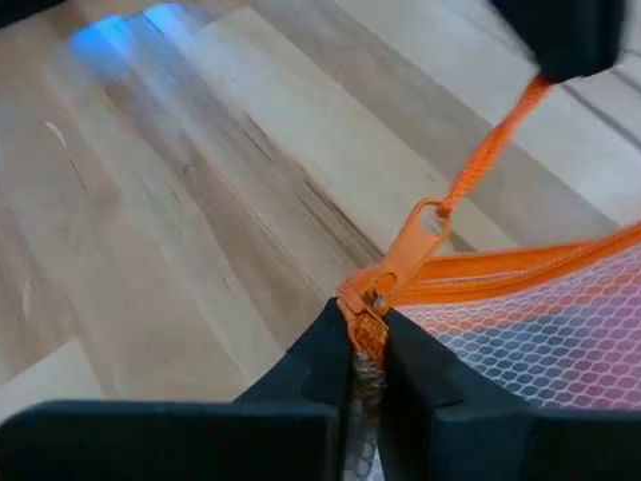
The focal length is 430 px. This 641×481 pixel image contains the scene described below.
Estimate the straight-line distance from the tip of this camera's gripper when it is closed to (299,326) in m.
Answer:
0.078

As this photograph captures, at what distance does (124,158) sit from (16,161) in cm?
6.1

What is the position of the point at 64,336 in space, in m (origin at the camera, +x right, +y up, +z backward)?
(-0.111, -0.042, -0.186)

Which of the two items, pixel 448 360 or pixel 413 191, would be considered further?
pixel 413 191

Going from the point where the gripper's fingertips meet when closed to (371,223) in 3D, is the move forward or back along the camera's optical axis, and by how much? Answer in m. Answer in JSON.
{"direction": "forward", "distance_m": 0.095}

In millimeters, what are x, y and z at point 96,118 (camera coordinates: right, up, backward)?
(-126, 69, -242)

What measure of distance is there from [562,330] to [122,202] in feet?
0.685

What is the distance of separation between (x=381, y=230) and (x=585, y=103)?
5.35 inches

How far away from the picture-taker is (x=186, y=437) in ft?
0.113

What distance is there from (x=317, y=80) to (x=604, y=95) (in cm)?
15.6

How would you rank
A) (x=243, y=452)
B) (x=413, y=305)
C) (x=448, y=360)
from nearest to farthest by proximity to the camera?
1. (x=243, y=452)
2. (x=448, y=360)
3. (x=413, y=305)

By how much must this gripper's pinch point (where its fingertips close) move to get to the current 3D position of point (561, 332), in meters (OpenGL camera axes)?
(0.087, -0.017, -0.063)

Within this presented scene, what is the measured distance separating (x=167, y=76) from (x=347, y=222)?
0.474ft

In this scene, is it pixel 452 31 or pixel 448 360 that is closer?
pixel 448 360

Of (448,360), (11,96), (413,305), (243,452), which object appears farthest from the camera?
(11,96)

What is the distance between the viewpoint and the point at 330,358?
0.071 metres

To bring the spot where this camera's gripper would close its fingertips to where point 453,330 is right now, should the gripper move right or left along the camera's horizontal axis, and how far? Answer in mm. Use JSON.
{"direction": "right", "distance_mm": 45}

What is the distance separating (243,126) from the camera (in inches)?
9.25

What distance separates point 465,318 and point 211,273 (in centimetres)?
11.2

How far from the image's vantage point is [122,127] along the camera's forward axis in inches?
9.39

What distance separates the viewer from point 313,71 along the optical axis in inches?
9.87

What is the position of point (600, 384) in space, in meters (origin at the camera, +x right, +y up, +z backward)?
(0.106, -0.054, -0.162)

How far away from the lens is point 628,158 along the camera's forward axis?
0.214 metres

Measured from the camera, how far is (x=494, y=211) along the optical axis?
0.203 m

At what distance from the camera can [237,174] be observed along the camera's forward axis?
220 mm

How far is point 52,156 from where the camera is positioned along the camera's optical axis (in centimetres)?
23.1
